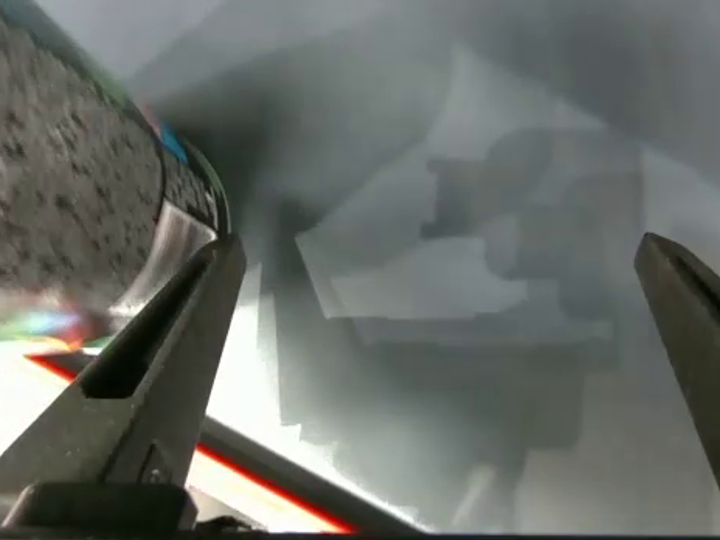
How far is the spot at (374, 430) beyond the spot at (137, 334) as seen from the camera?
5.4 cm
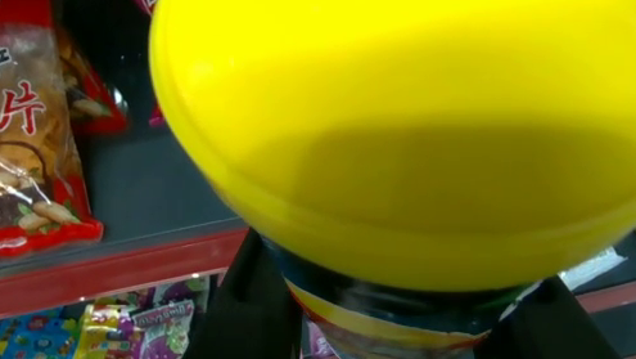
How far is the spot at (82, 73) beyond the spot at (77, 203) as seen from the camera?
8.7 cm
